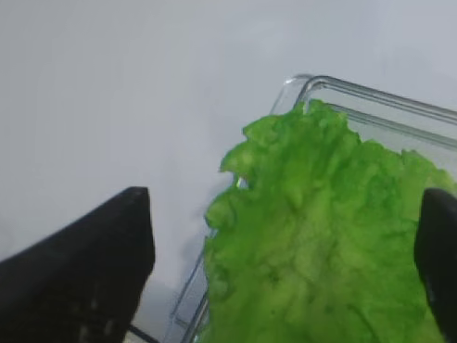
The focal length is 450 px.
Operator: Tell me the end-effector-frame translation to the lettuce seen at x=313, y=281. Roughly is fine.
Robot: It's 0.01 m right, 0.05 m down and 0.04 m forward.
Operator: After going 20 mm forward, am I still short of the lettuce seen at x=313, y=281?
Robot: Yes.
